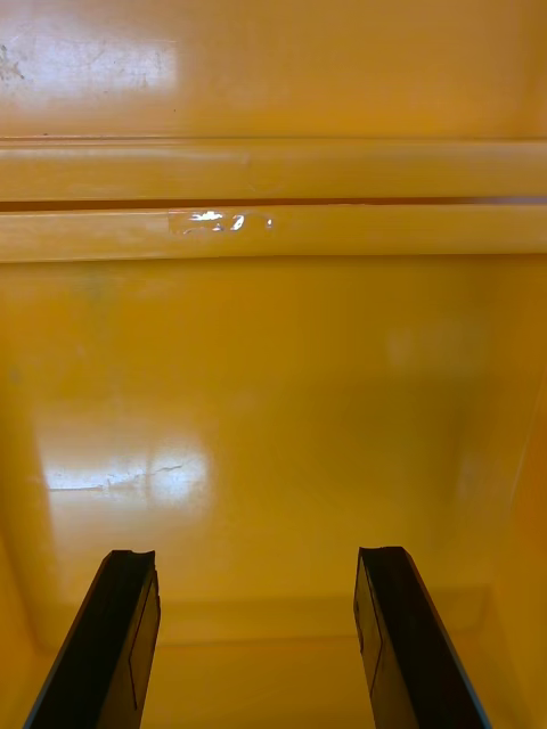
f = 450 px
**Is the spot at pixel column 178, row 592 further away from the camera than the spot at pixel column 34, row 295?**
yes

**The spot at pixel column 70, row 75 and the spot at pixel column 497, row 613: which is further from the camera?**
the spot at pixel column 497, row 613

**Is the spot at pixel column 491, row 529 less than 50 cm away from where the picture was taken?**
yes

**Guess how far the spot at pixel column 223, row 190 is from the lens.**
13.1 cm

**The spot at pixel column 253, row 29 — depth?**
16.9 cm

